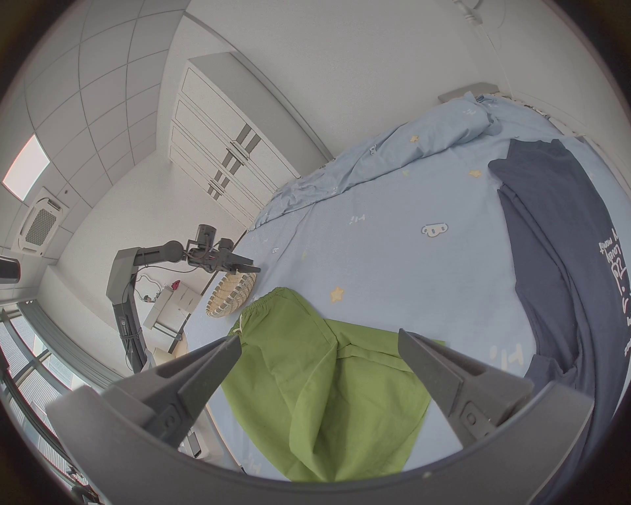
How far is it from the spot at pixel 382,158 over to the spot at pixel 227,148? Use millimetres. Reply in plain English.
Best guess: 1535 millimetres.
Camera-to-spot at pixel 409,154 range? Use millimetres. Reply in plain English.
Roughly 473 millimetres from the viewpoint.
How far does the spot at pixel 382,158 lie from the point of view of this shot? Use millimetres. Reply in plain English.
549 millimetres.
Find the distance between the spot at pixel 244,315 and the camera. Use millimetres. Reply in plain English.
449 millimetres.
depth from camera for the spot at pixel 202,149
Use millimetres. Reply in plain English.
Estimated at 1494 millimetres.
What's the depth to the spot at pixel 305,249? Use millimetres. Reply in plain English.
Somewhere near 566 millimetres.
